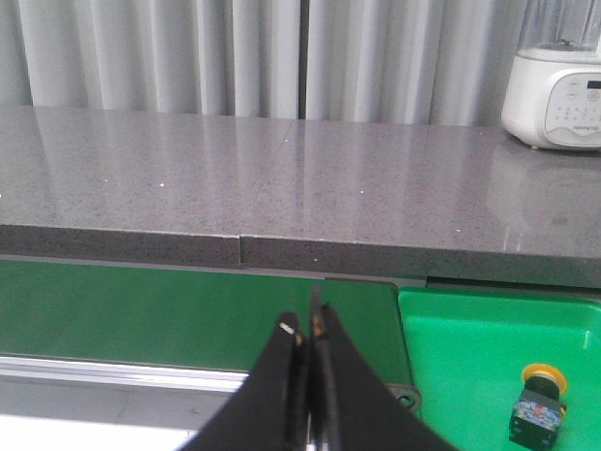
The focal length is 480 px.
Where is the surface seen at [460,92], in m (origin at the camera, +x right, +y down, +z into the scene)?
(0.374, -0.309, 1.114)

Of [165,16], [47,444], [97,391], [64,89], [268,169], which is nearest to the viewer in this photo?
[47,444]

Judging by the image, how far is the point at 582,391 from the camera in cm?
48.3

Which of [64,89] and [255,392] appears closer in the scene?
[255,392]

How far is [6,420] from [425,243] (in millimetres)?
452

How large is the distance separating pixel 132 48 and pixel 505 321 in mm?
1020

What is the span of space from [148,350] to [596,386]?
43.8cm

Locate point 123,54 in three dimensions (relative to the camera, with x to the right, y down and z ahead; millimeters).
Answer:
(-425, -410, 1144)

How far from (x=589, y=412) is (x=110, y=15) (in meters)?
1.16

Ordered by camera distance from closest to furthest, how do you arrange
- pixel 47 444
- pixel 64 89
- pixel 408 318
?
pixel 47 444
pixel 408 318
pixel 64 89

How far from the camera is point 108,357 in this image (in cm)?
40.6

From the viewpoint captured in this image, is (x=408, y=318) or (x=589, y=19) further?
(x=589, y=19)

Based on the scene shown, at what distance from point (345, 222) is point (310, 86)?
61.0 cm

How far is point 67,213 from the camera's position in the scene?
608 mm

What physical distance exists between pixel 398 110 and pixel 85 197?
0.75m

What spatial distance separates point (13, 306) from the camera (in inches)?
18.47

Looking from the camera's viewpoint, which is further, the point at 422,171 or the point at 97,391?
the point at 422,171

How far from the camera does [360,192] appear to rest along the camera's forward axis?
0.70 m

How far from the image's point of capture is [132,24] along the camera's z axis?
1.12 meters

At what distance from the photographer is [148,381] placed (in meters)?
0.40

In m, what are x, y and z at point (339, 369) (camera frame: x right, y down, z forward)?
(0.007, 0.025, 0.085)

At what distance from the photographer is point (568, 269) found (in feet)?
1.78

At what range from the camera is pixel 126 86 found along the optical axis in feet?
3.85
